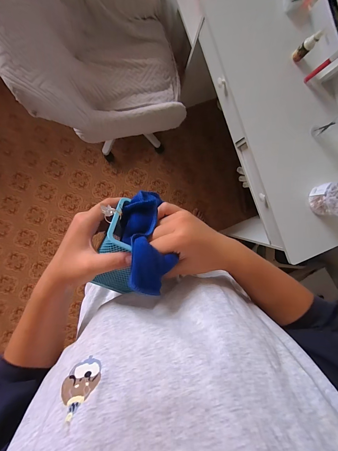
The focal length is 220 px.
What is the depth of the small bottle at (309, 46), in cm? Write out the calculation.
Edges: (322, 31), (293, 61)
Real span ≈ 11.2 cm
Span in the image = √((322 - 293)² + (61 - 31)²) = 42 px
Depth = focal length × real span / span in the image = 220 × 11.2 / 42 = 58.7 cm
